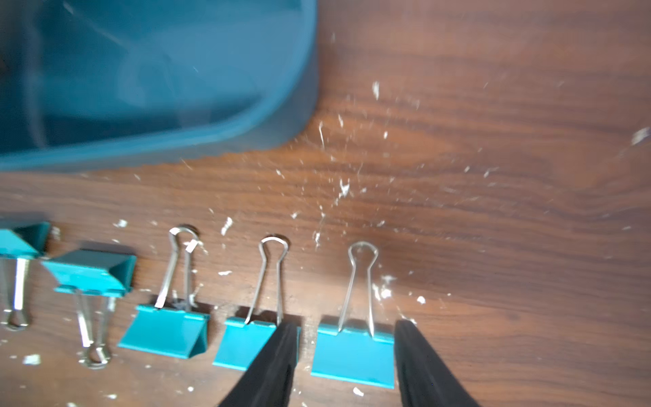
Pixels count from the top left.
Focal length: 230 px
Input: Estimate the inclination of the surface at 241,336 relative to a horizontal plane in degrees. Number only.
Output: 38
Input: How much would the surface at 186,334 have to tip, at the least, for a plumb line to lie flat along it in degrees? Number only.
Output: 56
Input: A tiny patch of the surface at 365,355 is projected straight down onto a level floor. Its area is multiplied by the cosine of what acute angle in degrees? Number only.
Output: 39
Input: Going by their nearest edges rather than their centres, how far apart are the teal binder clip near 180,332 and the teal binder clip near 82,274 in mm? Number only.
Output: 13
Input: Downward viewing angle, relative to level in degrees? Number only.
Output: 83
